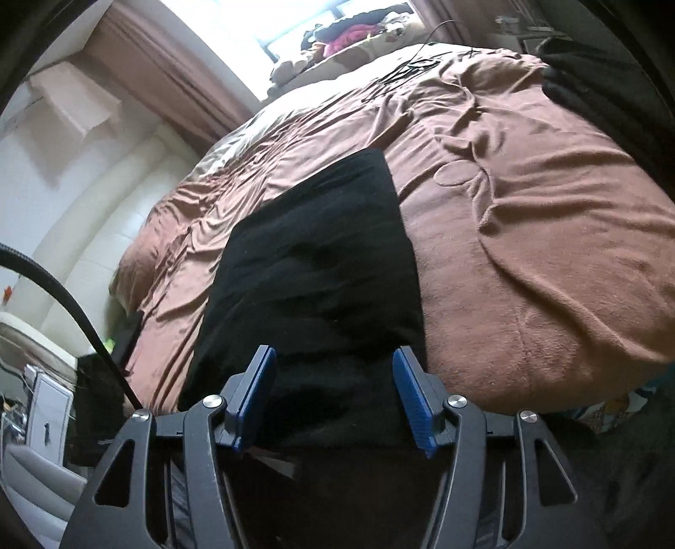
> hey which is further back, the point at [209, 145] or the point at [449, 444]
the point at [209, 145]
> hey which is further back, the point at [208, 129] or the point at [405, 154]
the point at [208, 129]
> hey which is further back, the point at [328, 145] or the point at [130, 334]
the point at [130, 334]
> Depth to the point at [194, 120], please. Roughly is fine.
129 cm
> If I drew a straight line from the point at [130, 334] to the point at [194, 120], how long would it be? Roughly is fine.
141 cm
